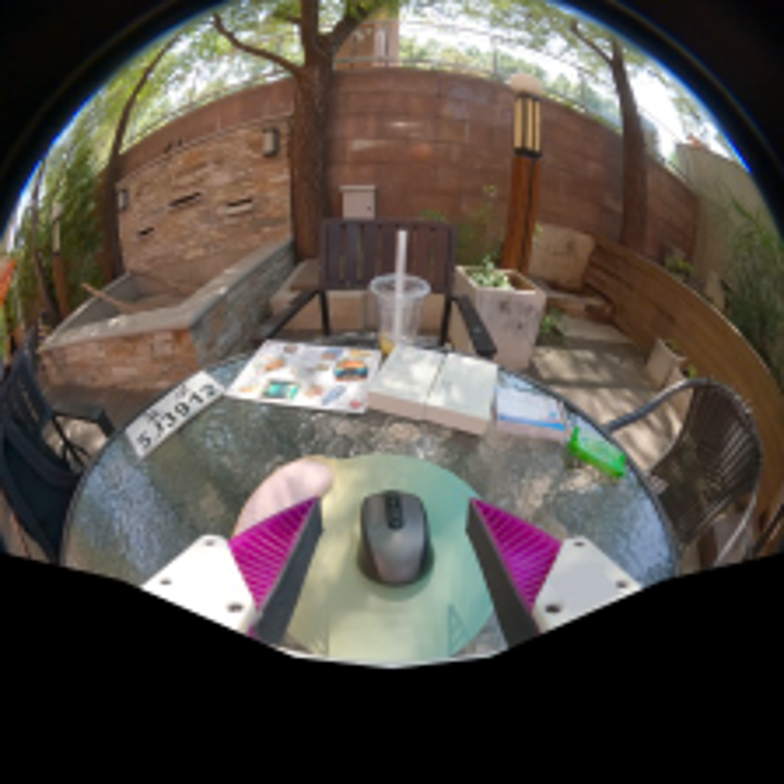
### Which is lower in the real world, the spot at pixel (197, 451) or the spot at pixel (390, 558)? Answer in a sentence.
Of the spot at pixel (197, 451) and the spot at pixel (390, 558), the spot at pixel (197, 451) is lower.

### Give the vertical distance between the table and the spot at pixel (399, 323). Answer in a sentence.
Relative to the table, the height of the spot at pixel (399, 323) is 58 millimetres.

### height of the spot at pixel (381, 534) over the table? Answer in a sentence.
Measured up from the table, the spot at pixel (381, 534) is at 37 millimetres.

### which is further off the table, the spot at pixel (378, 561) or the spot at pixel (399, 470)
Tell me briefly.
The one that's higher is the spot at pixel (378, 561).

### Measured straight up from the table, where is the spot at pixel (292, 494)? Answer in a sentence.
Relative to the table, the height of the spot at pixel (292, 494) is 25 millimetres.

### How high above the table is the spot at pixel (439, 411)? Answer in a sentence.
Relative to the table, the height of the spot at pixel (439, 411) is 19 millimetres.

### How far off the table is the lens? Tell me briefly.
The lens's height over the table is 262 millimetres.

